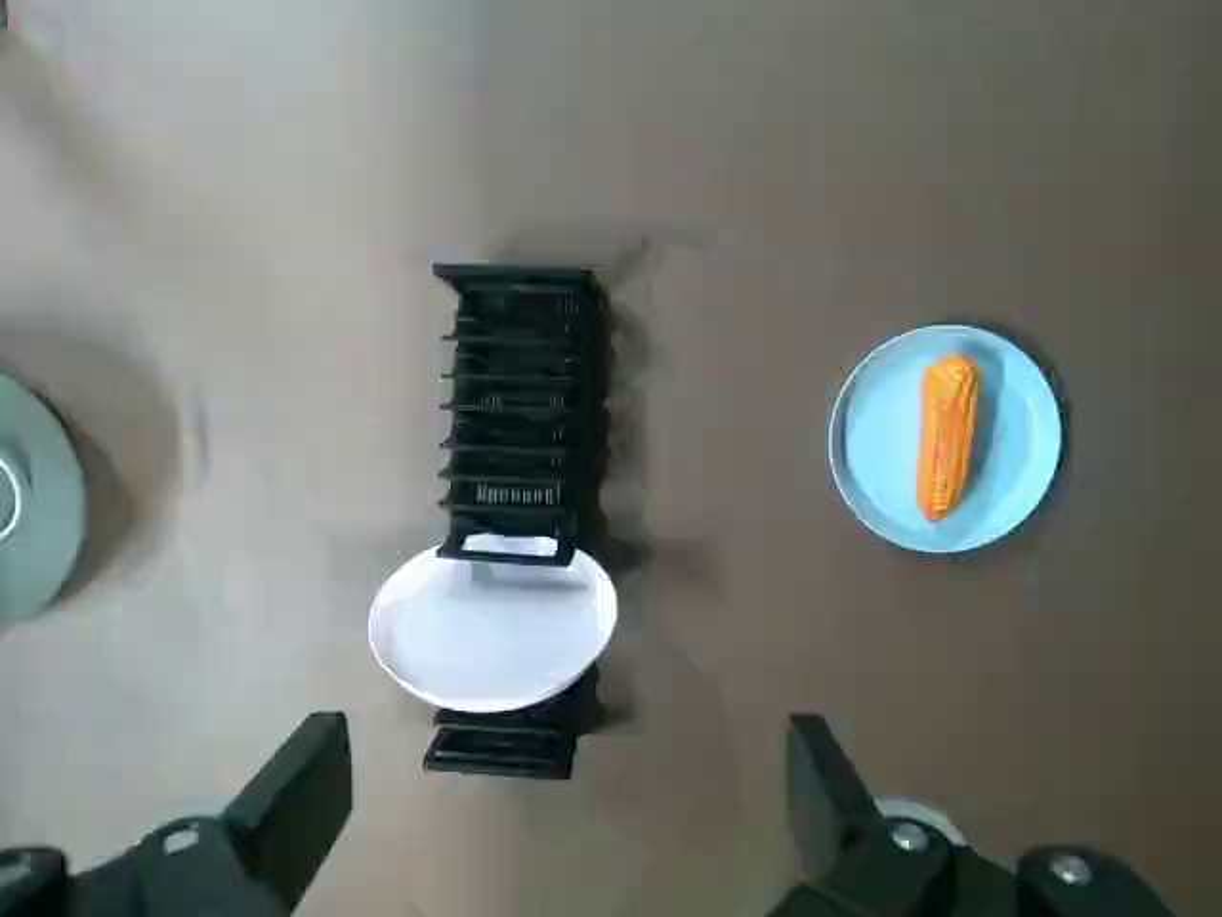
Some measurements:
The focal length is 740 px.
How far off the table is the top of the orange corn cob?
46 millimetres
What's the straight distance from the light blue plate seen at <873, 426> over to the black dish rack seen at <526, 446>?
288 millimetres
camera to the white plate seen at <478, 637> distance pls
567 millimetres
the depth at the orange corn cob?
567 millimetres
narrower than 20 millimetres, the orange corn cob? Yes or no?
No
